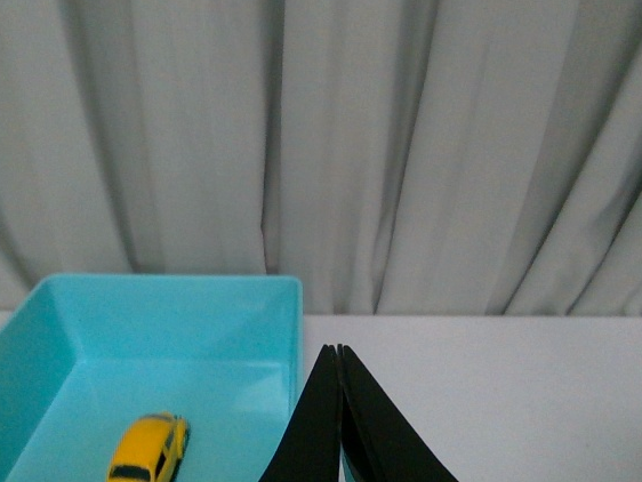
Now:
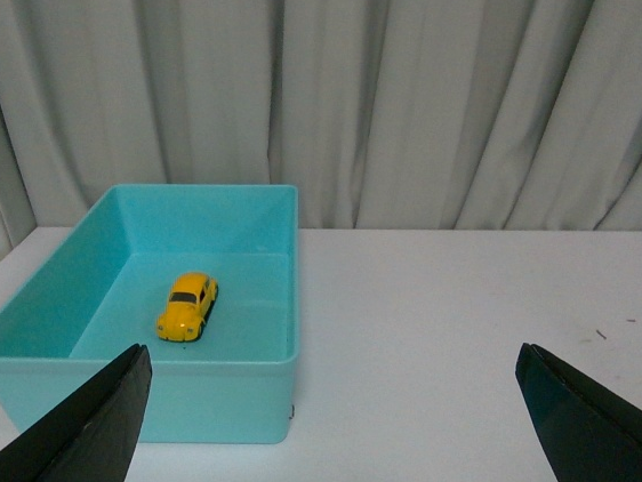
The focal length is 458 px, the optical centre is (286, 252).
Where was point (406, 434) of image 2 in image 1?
hidden
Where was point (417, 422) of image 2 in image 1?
hidden
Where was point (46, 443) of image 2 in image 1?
on the gripper
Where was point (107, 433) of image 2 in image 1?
on the gripper
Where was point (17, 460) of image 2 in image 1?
on the gripper
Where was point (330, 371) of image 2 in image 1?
hidden
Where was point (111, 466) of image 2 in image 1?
on the gripper
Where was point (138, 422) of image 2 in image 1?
on the gripper
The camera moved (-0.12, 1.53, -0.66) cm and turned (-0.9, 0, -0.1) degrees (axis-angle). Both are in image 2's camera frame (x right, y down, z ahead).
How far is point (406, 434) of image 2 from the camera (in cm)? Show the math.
Same point in image 1: hidden, so can't triangulate
Depth: about 38.6 cm
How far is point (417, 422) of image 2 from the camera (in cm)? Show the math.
Same point in image 1: hidden, so can't triangulate
Depth: about 39.7 cm
